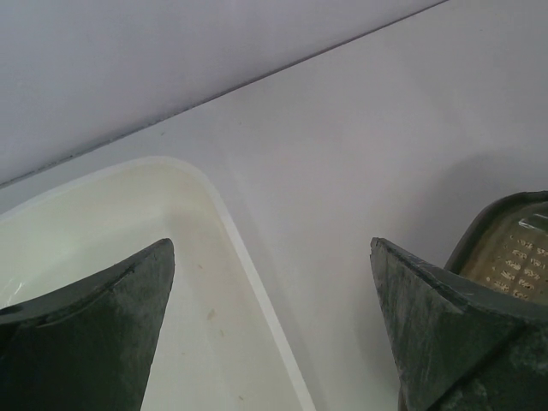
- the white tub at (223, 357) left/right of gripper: left
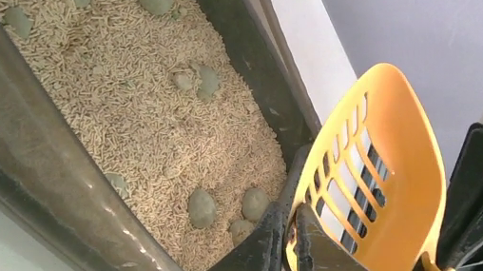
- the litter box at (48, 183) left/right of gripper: left
